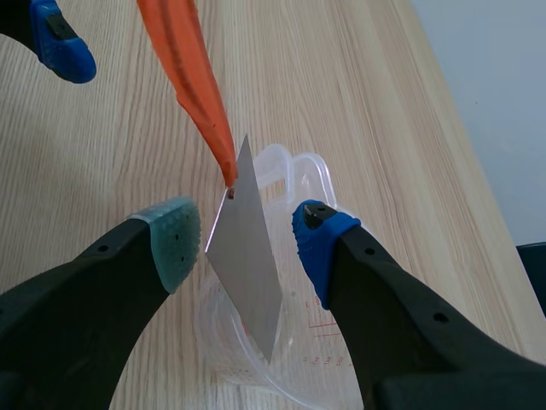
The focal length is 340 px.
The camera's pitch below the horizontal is 52°.
